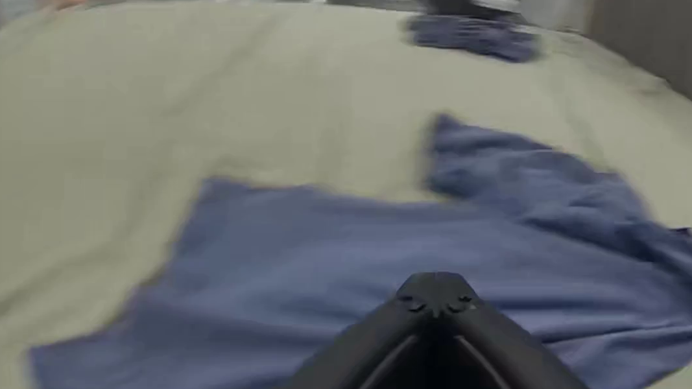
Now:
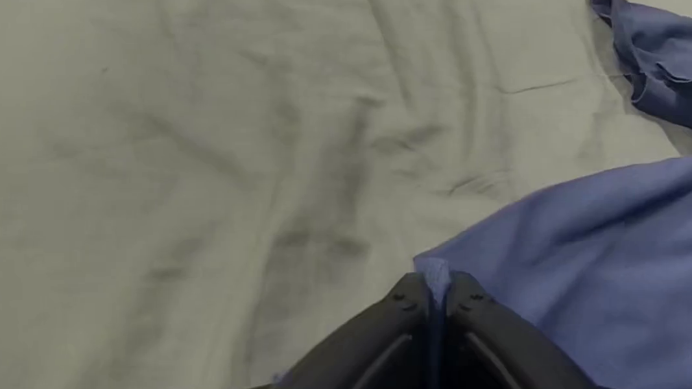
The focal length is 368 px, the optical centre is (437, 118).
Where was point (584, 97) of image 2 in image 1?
[386, 177]
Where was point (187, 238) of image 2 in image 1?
[153, 206]
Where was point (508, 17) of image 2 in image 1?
[362, 131]
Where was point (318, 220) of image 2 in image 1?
[216, 208]
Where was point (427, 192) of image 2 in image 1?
[270, 206]
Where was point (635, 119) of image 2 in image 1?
[419, 192]
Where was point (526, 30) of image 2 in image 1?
[370, 139]
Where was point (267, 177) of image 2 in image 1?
[198, 189]
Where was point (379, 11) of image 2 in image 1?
[283, 122]
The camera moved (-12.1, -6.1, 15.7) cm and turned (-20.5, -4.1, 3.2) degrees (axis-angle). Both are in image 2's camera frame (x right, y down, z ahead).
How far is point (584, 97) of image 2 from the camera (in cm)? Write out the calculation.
Match in image 1: (386, 177)
Lens distortion: too large to triangulate
Estimated depth ~ 22.7 cm
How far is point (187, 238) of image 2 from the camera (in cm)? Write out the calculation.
Match in image 1: (153, 206)
Lens distortion: too large to triangulate
Estimated depth ~ 13.3 cm
